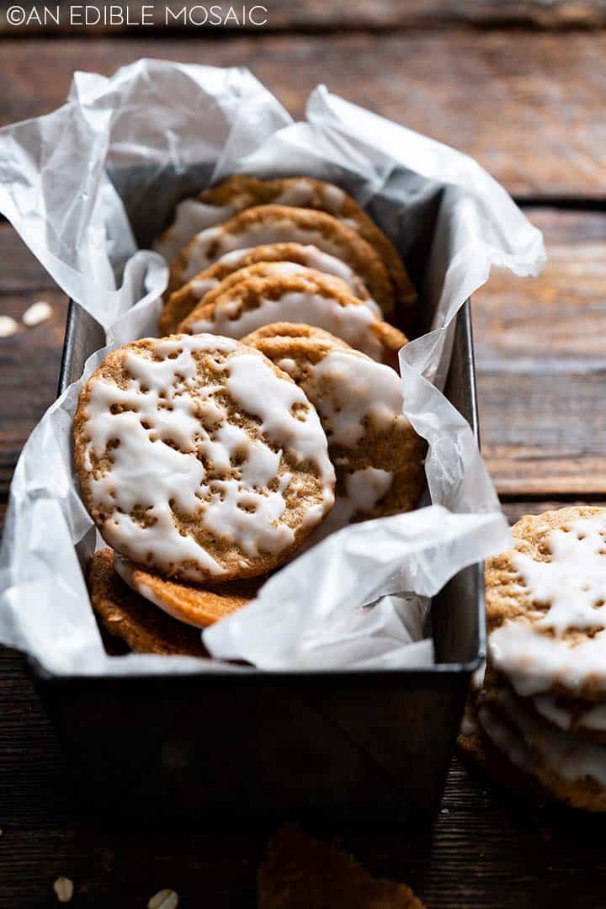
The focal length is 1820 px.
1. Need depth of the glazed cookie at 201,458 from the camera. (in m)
~0.532 m
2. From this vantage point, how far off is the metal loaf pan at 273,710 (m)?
~0.477 m
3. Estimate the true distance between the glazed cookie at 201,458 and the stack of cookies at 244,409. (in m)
~0.020 m
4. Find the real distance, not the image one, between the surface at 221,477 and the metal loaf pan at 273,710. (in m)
~0.082 m
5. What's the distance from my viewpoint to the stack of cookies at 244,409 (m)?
~0.538 m
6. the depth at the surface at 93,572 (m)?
~0.524 m
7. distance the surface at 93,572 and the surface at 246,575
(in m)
~0.044 m
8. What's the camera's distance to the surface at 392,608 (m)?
~0.520 m
